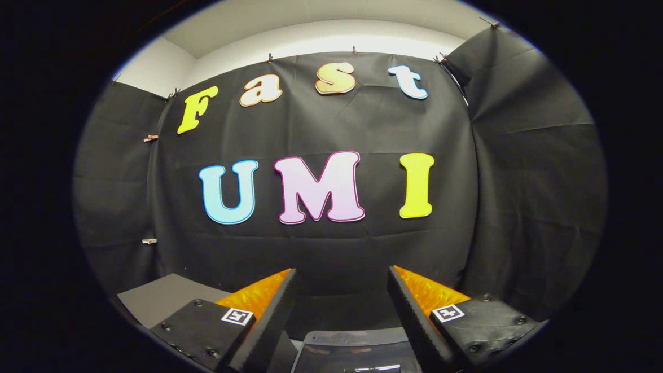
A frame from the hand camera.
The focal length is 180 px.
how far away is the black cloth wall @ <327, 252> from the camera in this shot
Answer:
0.722 m.
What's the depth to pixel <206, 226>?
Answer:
0.752 m.
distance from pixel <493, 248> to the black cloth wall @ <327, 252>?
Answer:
0.766 m.
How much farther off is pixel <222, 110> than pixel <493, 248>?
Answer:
0.234 m.
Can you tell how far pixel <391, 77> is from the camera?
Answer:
0.766 m.
